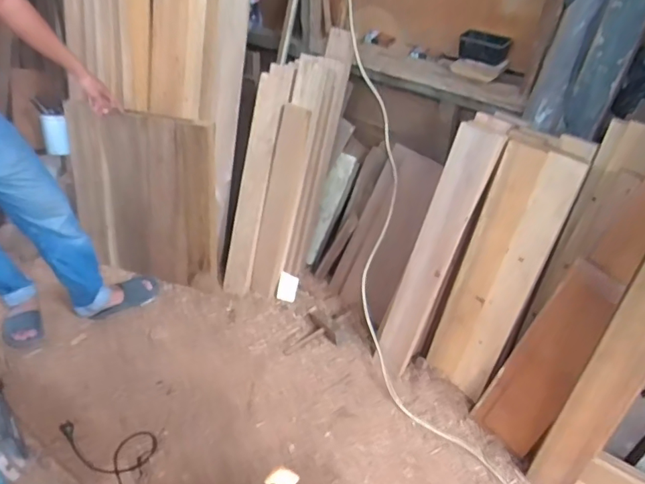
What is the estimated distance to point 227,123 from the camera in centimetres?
171.0

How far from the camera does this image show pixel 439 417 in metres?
1.478

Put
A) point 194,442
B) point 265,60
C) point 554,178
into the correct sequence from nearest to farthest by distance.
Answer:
point 554,178 → point 194,442 → point 265,60

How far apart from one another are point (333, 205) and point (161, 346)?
2.694 ft

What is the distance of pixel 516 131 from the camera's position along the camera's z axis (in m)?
1.407

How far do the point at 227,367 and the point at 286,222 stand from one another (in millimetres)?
525

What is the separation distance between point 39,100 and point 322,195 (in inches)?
49.06

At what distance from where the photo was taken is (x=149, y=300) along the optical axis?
5.910 ft

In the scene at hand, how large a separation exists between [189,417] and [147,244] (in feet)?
2.273

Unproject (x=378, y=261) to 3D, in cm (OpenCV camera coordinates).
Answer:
(18.0, 6.3, 166.4)

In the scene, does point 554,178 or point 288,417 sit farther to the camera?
point 288,417

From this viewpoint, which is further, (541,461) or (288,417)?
(288,417)

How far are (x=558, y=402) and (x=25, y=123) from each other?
7.366 ft

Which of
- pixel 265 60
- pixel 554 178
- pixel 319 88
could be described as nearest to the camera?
pixel 554 178

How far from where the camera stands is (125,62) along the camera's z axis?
169.3 centimetres

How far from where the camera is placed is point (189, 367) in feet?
5.307

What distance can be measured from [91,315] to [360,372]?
94.8 centimetres

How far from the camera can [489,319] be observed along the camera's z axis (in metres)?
1.430

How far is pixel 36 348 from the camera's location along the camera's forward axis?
167.0 centimetres

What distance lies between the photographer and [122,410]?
4.985ft

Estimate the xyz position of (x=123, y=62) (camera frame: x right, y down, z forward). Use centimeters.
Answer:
(-65.4, -58.9, 169.9)

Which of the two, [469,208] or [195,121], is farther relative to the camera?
[195,121]

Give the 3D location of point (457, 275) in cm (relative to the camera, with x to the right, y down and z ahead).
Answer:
(38.6, 9.8, 146.4)
